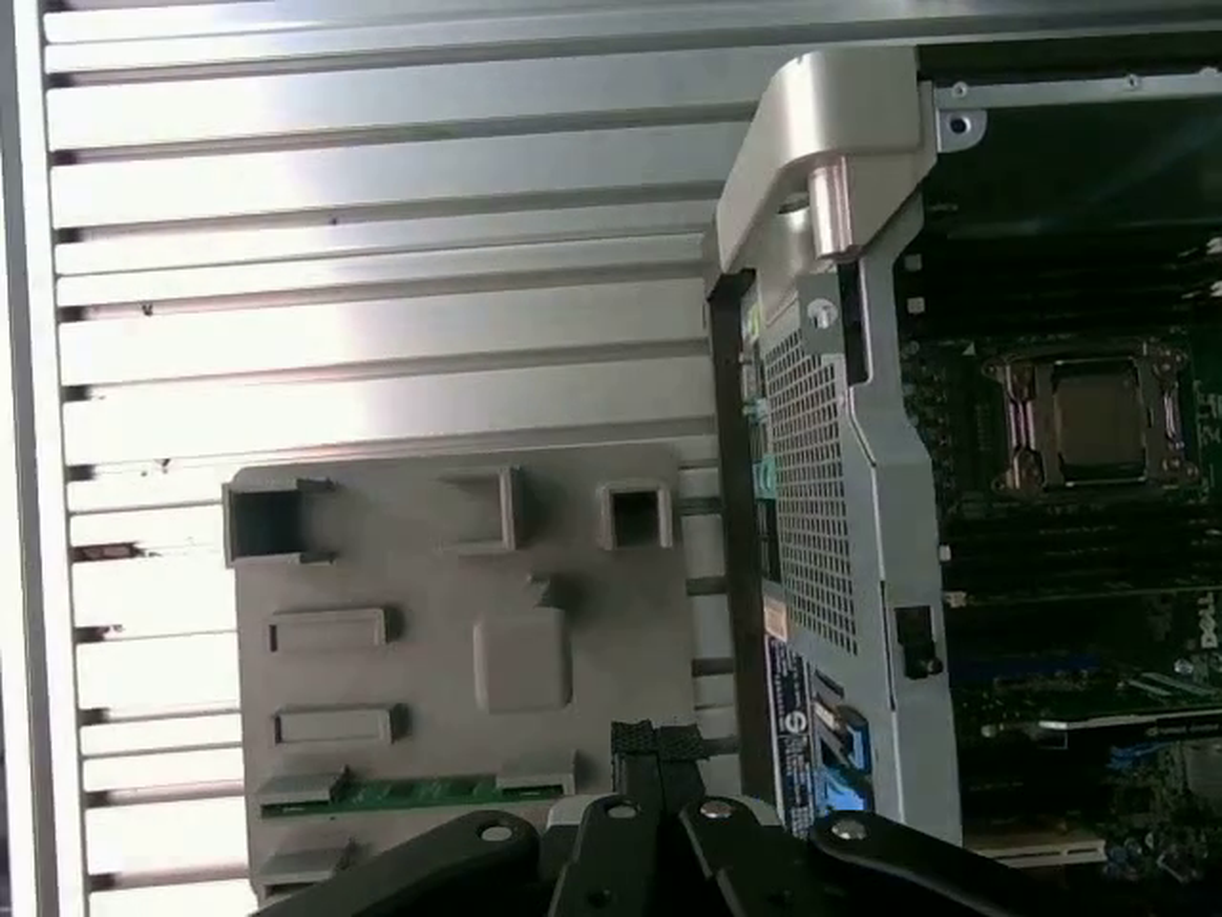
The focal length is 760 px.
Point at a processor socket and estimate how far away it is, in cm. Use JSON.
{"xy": [1093, 415], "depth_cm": 35.7}
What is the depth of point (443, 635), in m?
0.363
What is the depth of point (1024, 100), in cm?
21.6
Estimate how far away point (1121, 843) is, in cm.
35.5
